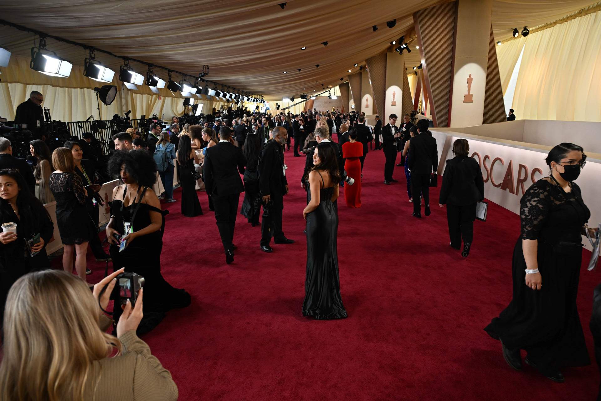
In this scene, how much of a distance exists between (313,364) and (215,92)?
20571mm

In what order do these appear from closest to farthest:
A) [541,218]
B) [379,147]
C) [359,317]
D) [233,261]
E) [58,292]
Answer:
1. [58,292]
2. [541,218]
3. [359,317]
4. [233,261]
5. [379,147]

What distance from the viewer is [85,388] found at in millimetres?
1103

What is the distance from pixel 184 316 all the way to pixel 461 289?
287 cm

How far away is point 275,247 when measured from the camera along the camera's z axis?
5523 mm

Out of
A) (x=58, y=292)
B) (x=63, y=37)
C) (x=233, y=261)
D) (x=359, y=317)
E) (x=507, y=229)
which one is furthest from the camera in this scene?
(x=63, y=37)

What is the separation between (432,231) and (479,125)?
6.95 meters

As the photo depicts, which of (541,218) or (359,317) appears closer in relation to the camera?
(541,218)

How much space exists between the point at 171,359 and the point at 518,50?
1018 inches

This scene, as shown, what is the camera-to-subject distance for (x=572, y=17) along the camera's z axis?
1739 cm

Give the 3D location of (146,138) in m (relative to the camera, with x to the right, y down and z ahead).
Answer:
(-4.32, -1.75, 10.85)

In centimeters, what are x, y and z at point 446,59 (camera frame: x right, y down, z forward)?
(438, -424, 1165)

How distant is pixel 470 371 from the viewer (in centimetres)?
281

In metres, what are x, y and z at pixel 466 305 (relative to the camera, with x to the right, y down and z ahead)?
(1.63, 1.03, 3.79)

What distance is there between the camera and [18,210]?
3139 millimetres

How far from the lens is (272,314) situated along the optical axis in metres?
3.67

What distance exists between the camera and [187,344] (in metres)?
3.22

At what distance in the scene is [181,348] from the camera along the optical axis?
3.16m

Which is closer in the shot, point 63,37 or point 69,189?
point 69,189

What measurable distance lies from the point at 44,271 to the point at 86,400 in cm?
39

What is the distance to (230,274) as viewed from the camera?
4648 millimetres

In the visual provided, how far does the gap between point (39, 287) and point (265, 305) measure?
2.93 metres

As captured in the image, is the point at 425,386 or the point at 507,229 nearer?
the point at 425,386
